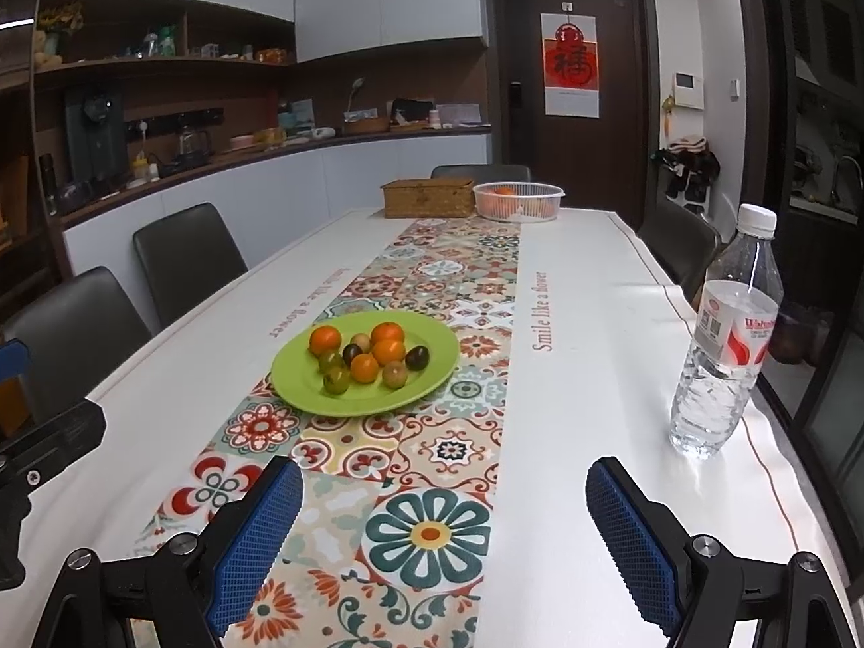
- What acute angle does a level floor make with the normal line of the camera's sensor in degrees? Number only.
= 28
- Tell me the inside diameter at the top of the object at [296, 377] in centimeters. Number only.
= 19.6
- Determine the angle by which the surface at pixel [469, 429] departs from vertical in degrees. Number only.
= 90
